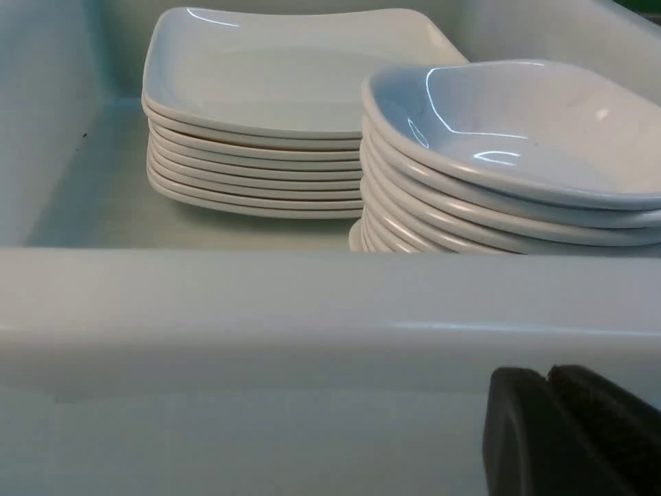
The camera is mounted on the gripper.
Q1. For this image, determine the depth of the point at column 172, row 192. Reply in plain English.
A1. Close to 394 mm.

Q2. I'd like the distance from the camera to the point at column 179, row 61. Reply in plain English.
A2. It's about 451 mm away.

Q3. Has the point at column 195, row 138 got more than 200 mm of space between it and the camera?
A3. Yes

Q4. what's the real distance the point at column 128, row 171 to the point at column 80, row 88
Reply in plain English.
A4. Approximately 91 mm.

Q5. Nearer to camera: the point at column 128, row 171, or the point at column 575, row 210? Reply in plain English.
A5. That would be the point at column 575, row 210.

